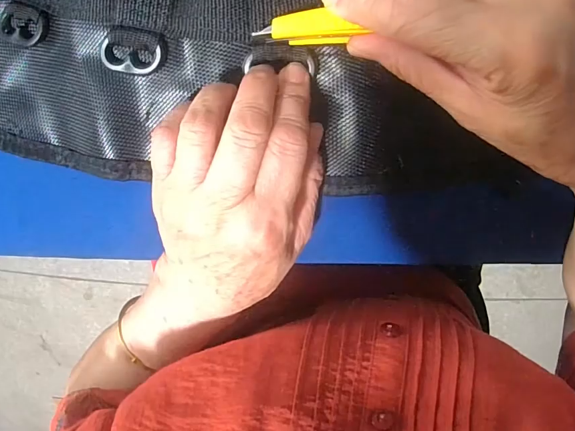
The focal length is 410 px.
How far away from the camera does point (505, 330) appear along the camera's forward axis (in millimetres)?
1203

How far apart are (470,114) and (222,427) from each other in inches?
7.55

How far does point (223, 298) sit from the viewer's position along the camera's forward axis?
0.231 meters

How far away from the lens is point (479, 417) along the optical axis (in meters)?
0.190

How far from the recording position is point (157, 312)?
9.99 inches

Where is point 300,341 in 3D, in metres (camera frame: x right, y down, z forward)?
(0.007, 0.074, 0.232)

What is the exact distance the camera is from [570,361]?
250 millimetres

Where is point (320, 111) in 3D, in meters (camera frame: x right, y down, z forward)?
(0.018, -0.059, 0.225)

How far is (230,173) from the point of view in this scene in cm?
18.7

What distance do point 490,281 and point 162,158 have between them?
1183 millimetres

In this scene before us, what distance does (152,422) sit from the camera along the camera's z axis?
0.641ft

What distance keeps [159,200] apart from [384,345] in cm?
15.5

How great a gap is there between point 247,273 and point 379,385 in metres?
0.100

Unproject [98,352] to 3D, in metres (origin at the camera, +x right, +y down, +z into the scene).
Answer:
(-0.158, 0.109, 0.299)

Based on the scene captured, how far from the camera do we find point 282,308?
33.2 centimetres

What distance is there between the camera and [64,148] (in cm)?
23.8
